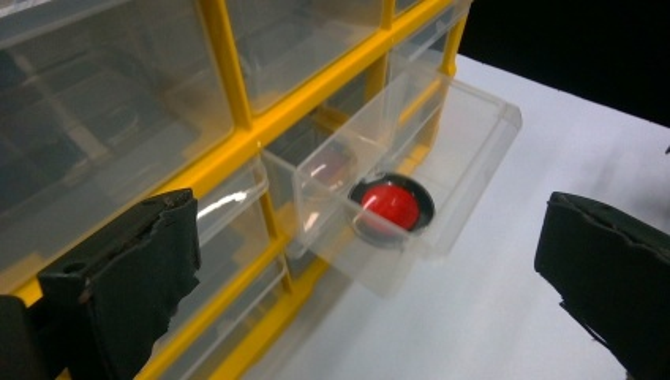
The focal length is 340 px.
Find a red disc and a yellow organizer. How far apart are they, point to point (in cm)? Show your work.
Red disc: at (389, 201), depth ≈ 24.2 cm
Yellow organizer: at (163, 92), depth ≈ 12.5 cm
Offset in the image plane ≈ 11.0 cm
Depth offset = 24.2 − 12.5 = 11.7 cm
Total distance = √(offset in the image plane² + depth offset²) = √(11.0² + 11.7²) = 16.1 cm
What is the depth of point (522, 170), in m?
0.43
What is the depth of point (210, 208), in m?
0.15
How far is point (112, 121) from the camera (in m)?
0.12
